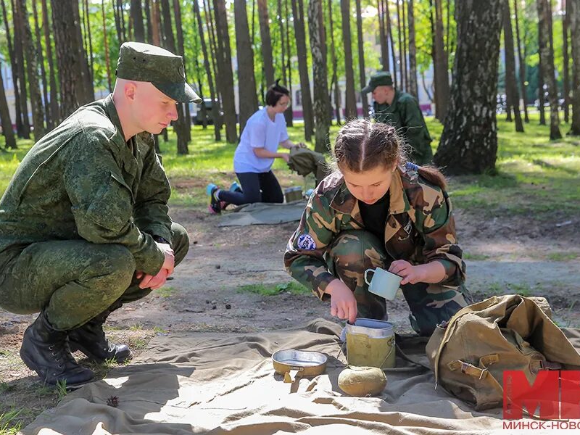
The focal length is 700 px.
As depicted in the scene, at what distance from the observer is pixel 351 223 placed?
3645 millimetres

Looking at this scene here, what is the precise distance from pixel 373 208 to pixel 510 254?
3362 millimetres

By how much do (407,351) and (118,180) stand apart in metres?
1.74

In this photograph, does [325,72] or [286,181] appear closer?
[286,181]

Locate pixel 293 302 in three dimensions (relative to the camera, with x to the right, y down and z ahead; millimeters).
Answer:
(29, 626, 5133)

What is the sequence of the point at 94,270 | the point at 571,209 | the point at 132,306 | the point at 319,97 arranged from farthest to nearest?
1. the point at 319,97
2. the point at 571,209
3. the point at 132,306
4. the point at 94,270

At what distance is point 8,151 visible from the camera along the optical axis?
19.5 m

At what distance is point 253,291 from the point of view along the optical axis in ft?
17.6

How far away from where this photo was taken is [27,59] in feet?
56.8

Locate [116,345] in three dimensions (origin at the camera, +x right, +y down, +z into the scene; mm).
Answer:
(-950, 700, 3822)

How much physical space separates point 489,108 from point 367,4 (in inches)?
920

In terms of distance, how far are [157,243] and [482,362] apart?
1.59 meters

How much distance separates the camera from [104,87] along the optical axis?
1697 inches

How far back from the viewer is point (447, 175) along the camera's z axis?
1054 cm

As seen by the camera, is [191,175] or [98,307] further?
[191,175]

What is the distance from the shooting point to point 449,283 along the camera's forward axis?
361 cm

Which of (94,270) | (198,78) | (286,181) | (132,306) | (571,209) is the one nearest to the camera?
(94,270)

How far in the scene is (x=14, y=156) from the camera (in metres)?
15.8

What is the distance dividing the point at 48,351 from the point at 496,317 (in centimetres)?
209

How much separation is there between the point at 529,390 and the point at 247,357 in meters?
1.50

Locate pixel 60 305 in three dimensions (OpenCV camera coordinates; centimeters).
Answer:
(-106, 41, 322)

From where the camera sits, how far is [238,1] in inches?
563

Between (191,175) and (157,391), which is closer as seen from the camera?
(157,391)
